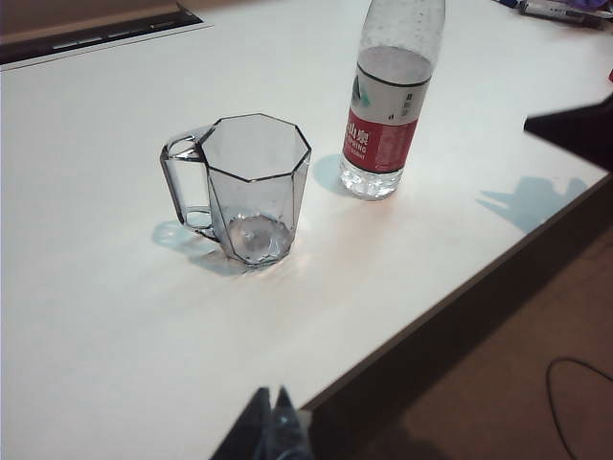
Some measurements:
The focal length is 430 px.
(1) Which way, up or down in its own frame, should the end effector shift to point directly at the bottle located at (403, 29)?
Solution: up
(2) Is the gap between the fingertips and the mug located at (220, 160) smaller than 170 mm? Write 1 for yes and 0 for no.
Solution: 0
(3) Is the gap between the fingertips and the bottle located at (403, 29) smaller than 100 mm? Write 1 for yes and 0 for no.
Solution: 0
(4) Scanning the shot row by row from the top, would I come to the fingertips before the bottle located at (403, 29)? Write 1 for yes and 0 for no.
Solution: 0
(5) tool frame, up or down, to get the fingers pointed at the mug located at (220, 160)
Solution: down
